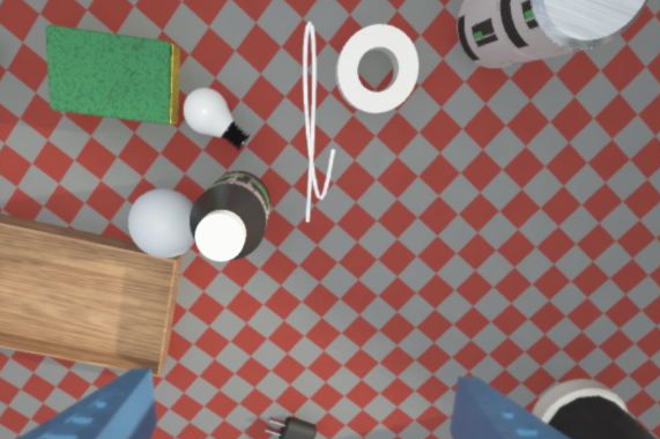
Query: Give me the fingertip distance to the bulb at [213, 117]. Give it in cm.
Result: 29.2 cm.
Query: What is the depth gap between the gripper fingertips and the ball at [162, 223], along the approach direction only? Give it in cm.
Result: 25.2 cm.
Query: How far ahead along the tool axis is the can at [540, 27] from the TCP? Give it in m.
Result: 0.199 m.
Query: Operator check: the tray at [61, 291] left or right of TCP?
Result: Left.
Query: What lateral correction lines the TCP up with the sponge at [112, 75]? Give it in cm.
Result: Left by 14.3 cm.
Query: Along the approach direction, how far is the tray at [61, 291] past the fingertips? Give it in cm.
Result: 30.0 cm.
